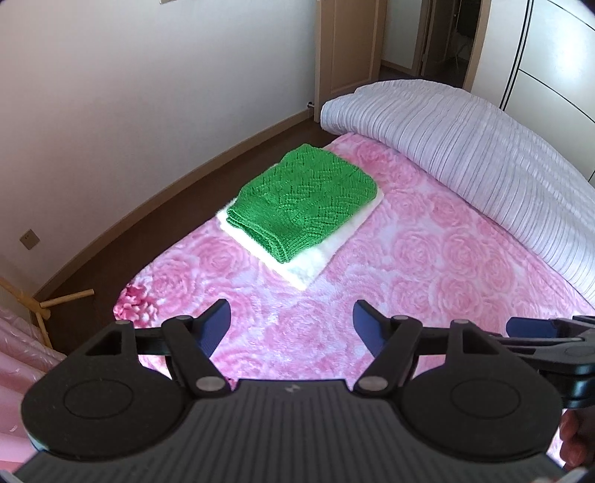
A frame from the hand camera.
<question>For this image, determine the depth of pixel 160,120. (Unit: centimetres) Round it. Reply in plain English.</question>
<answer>Approximately 113 centimeters.</answer>
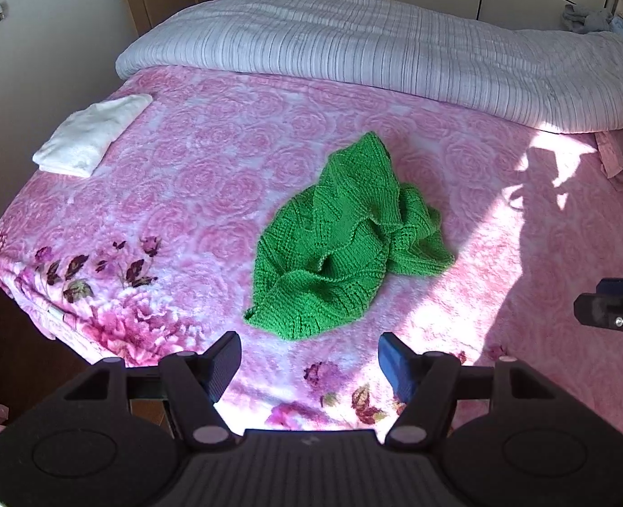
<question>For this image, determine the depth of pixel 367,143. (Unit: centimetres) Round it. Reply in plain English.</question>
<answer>Approximately 48 centimeters.</answer>
